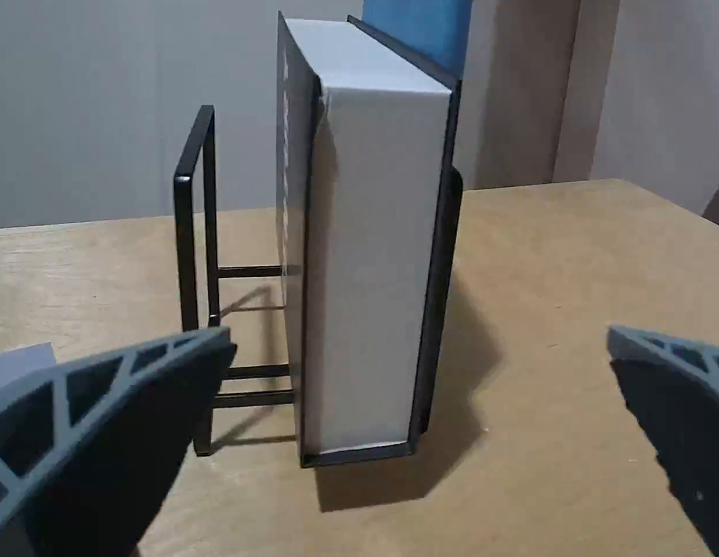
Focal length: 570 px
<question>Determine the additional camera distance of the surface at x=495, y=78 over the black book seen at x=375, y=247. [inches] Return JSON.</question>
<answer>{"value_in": 58.9}</answer>
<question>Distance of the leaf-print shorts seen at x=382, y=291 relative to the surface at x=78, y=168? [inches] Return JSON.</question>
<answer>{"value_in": null}</answer>
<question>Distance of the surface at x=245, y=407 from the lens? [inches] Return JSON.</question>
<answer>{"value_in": 12.2}</answer>
